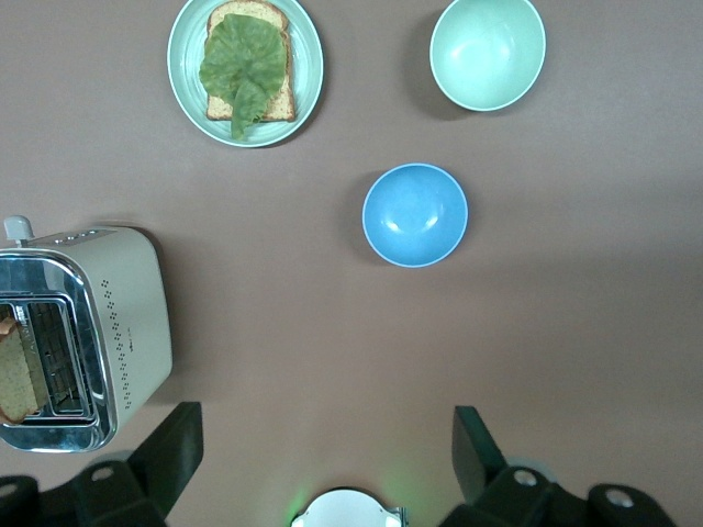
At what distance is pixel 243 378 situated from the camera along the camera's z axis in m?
0.672

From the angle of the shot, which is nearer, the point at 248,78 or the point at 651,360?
the point at 248,78

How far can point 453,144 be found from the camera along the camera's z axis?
1.892 feet

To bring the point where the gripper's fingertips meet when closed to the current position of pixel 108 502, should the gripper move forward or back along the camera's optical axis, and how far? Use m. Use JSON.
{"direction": "back", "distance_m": 0.072}

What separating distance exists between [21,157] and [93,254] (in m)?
0.240

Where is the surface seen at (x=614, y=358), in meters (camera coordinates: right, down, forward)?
(0.397, 0.138, 0.646)

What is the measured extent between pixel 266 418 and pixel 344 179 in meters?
0.401

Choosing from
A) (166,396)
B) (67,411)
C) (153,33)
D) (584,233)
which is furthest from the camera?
(166,396)

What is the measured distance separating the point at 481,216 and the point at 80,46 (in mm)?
585

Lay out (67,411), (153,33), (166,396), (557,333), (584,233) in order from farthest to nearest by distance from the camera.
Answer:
(166,396) > (557,333) > (584,233) > (153,33) > (67,411)

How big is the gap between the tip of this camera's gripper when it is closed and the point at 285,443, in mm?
590

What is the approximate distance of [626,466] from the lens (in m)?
0.693

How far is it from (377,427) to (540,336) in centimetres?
29.3

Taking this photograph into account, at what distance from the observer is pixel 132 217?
61.2 centimetres

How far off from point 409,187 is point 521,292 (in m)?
0.230

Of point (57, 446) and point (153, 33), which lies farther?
point (153, 33)

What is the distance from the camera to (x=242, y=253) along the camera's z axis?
62.2cm

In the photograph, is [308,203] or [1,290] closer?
[1,290]

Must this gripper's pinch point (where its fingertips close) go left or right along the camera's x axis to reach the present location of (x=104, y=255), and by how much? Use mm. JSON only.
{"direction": "left", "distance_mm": 289}

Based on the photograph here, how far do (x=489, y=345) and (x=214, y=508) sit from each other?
0.549 metres

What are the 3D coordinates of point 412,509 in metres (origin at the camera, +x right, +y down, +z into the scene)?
(0.099, 0.414, 0.725)

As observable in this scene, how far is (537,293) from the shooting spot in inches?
24.56

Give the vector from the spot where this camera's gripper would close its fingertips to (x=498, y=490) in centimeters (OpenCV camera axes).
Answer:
(4.5, -0.9, -6.3)

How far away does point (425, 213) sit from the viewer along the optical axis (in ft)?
1.923

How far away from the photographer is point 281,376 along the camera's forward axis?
0.669 metres

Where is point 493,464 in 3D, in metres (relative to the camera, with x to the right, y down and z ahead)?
(0.038, 0.053, 0.114)

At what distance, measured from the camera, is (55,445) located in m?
0.508
